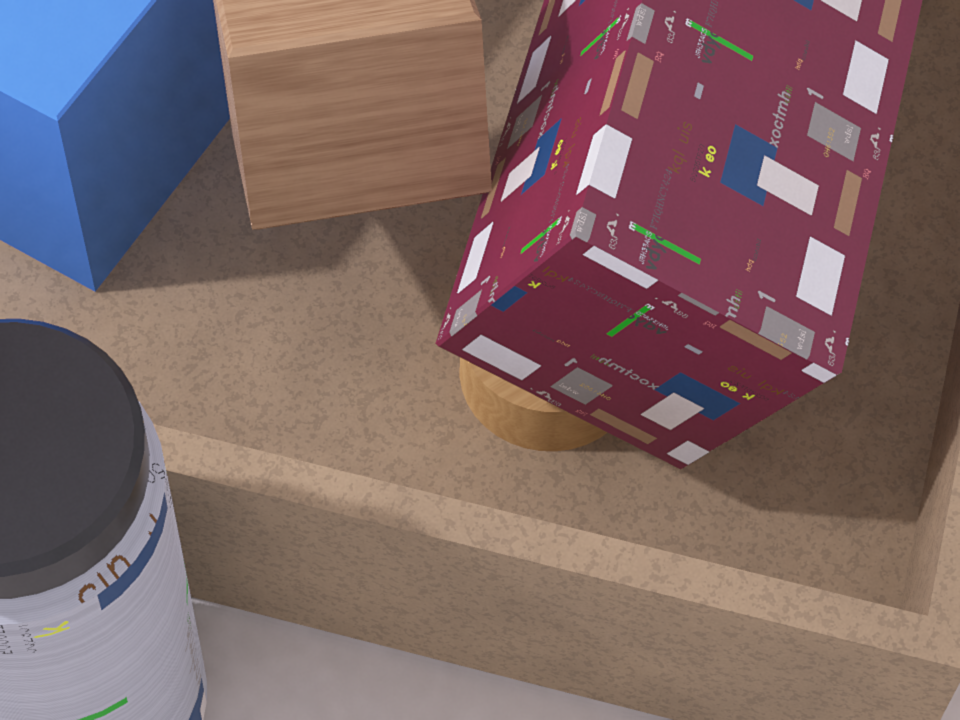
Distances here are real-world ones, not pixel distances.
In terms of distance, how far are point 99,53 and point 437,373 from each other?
0.129 m

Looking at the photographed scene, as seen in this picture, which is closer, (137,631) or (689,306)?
(137,631)

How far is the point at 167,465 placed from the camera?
1.925 ft

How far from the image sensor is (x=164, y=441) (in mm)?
590

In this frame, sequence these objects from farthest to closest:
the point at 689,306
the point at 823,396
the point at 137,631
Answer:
the point at 823,396, the point at 689,306, the point at 137,631

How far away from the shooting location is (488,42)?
2.412 ft

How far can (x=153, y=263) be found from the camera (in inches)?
27.42

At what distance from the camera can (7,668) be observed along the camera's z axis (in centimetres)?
52.9

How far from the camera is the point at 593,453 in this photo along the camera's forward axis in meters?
0.671

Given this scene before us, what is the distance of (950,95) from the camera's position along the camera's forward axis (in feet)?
2.395

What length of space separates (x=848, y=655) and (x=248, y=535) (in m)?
0.147

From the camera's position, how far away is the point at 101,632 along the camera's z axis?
52.7 cm

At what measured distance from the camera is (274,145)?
619 mm

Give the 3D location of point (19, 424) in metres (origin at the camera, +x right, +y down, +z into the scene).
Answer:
(-0.094, 0.013, 0.508)

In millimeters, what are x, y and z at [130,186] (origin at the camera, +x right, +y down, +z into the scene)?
(-95, -47, 678)

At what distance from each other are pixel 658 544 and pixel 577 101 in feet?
0.408

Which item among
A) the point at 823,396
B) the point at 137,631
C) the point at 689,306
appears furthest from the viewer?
the point at 823,396

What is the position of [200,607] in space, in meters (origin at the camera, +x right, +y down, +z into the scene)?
(-0.073, 0.065, 0.652)

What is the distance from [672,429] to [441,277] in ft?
0.325

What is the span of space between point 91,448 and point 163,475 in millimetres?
24

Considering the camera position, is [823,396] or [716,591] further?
[823,396]

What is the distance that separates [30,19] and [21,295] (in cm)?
9.2

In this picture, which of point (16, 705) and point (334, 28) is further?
point (334, 28)
